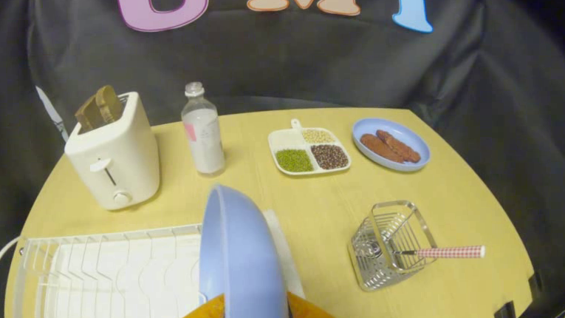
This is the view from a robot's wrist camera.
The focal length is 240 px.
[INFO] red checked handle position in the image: (444,251)
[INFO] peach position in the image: no peach in this image
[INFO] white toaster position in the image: (115,154)
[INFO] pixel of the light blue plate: (242,280)
